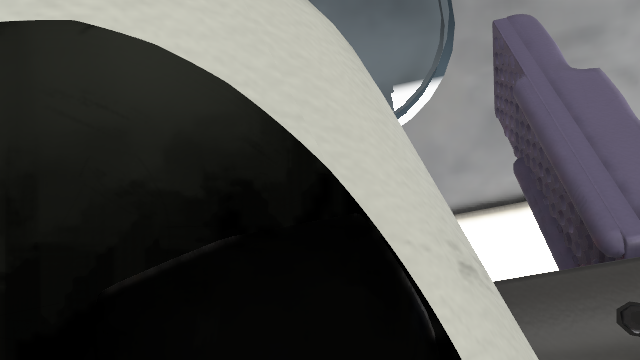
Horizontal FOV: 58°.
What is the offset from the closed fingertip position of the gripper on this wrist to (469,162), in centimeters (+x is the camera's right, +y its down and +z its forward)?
(5.7, 1.4, 6.0)

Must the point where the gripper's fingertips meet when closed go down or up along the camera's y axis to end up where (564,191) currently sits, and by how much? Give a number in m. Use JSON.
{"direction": "down", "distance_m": 0.022}

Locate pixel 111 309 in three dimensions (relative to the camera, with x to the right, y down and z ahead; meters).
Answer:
(-0.019, 0.012, 0.054)

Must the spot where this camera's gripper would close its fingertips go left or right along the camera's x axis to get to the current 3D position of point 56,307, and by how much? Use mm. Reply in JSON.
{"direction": "left", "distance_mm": 24}

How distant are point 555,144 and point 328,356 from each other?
76 mm

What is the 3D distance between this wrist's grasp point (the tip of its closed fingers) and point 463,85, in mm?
63

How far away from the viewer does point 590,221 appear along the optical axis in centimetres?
9.2

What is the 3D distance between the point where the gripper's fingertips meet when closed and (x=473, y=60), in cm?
6.3

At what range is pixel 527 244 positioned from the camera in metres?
0.236

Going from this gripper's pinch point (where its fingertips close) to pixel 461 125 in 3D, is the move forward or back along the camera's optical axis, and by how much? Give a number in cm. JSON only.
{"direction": "forward", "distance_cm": 4.8}

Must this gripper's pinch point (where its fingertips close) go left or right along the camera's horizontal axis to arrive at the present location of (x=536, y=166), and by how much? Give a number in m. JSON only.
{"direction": "right", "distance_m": 0.048}

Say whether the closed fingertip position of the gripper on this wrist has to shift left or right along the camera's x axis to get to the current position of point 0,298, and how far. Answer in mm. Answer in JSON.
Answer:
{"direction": "left", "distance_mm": 25}

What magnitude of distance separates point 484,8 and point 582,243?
95mm

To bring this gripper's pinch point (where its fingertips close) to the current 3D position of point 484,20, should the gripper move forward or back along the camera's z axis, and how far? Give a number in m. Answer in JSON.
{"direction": "forward", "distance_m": 0.022}

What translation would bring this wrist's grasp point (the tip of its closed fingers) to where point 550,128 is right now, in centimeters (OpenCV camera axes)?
(4.5, 1.1, -4.8)

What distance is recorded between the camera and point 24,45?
27 millimetres

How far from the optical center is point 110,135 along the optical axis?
0.117 ft

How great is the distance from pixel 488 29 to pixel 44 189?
0.167m

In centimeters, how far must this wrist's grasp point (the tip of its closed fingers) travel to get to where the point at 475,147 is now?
8.1

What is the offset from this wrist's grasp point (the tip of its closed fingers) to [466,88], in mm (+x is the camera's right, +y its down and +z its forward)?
(51, -11, 38)
